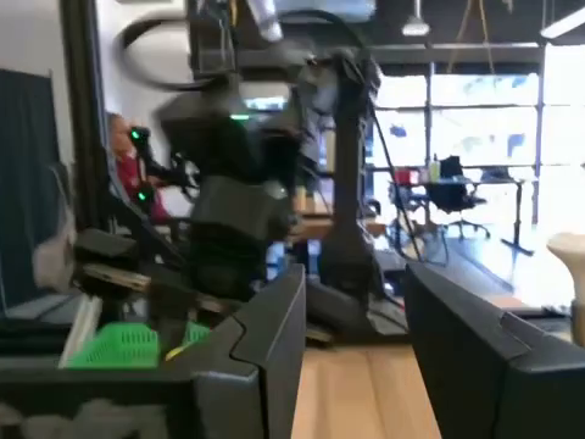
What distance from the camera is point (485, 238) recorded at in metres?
3.874

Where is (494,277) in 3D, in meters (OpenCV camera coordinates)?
(1.591, 0.456, 3.004)

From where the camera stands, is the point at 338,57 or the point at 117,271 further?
the point at 338,57

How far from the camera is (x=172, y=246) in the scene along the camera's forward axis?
1.940 feet

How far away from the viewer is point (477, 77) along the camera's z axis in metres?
3.829

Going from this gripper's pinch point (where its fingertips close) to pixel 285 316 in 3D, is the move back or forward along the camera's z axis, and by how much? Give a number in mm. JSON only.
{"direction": "back", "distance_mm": 35}

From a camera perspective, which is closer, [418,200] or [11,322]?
[11,322]

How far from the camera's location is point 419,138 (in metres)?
3.945

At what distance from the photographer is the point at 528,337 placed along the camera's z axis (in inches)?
2.52

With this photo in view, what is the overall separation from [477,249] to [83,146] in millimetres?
3857

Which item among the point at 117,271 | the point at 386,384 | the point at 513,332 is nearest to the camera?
the point at 513,332

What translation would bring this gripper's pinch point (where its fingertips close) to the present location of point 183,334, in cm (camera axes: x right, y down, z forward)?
(-8.7, 5.5, 14.7)

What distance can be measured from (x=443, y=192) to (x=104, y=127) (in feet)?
11.431

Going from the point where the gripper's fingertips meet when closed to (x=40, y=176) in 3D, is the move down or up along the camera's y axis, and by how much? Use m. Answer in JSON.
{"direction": "up", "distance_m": 0.350}

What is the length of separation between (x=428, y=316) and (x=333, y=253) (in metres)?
0.481

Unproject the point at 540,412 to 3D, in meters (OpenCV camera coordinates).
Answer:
(0.033, 0.026, 0.050)

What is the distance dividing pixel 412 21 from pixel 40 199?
3655 millimetres

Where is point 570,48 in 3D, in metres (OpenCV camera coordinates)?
(2.770, -1.705, 3.683)

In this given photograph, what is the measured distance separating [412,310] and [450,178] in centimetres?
381.7

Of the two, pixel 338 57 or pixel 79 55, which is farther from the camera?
pixel 79 55

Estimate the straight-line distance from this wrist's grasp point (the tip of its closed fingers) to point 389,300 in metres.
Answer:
0.558

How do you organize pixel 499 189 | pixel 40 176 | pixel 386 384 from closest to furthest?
1. pixel 386 384
2. pixel 40 176
3. pixel 499 189

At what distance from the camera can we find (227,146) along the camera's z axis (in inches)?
11.20

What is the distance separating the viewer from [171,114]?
0.285 metres

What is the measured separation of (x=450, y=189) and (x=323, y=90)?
11.366ft

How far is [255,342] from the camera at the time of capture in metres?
0.064

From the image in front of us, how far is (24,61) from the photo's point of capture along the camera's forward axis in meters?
3.183
